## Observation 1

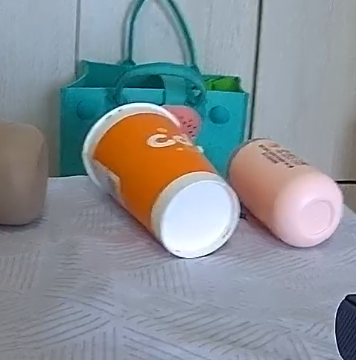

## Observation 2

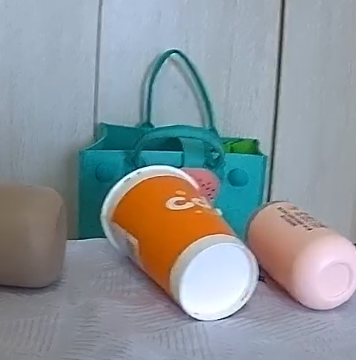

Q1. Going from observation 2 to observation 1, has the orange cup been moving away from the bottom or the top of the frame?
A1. the bottom

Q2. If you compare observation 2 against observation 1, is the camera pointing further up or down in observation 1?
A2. down

